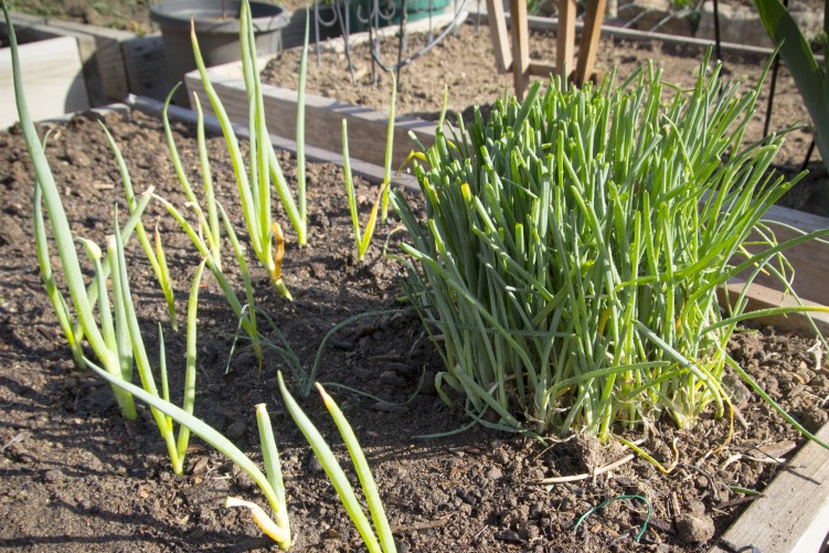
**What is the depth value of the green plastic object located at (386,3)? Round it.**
378 centimeters, roughly.

